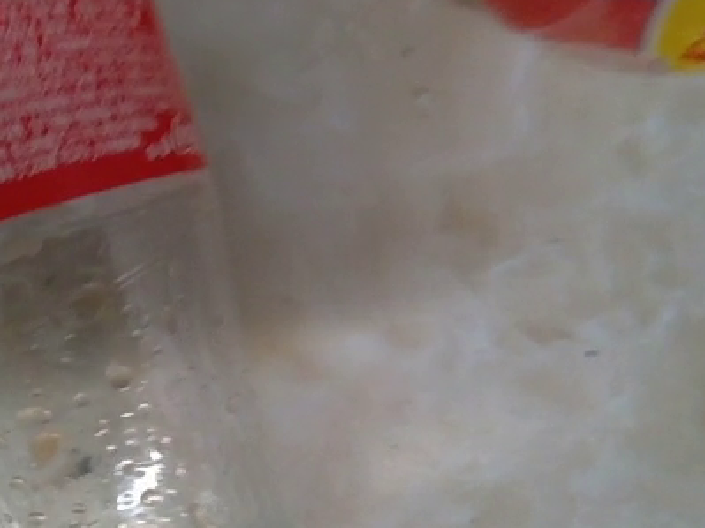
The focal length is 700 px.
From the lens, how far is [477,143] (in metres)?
0.201

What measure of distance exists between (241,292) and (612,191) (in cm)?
12.6

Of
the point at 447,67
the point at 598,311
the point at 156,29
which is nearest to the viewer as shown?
the point at 156,29

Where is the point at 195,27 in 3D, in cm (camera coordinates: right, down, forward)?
(-3.6, -5.4, 15.9)

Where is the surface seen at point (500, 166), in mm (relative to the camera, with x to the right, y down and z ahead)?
(41, -27, 206)

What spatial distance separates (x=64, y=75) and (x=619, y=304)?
191 mm

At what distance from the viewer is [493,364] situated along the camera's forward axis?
8.17 inches

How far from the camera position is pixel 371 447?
0.614 ft

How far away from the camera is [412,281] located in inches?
7.55

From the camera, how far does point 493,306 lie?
0.207m

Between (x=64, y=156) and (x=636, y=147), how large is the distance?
193 millimetres

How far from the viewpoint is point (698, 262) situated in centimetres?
25.1

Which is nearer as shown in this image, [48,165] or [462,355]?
[48,165]

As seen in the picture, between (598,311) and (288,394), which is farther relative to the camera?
(598,311)

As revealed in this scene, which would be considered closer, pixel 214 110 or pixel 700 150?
pixel 214 110

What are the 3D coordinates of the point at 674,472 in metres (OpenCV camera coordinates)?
(0.110, 0.072, 0.251)

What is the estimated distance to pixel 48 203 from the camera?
3.47 inches

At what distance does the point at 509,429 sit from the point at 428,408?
0.031 meters

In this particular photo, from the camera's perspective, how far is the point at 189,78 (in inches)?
6.24

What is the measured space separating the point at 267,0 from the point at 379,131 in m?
0.042

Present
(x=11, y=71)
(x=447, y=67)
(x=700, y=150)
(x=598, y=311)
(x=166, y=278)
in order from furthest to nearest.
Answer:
(x=700, y=150) → (x=598, y=311) → (x=447, y=67) → (x=166, y=278) → (x=11, y=71)

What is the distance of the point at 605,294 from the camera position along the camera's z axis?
0.752 feet

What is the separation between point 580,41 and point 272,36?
0.075m
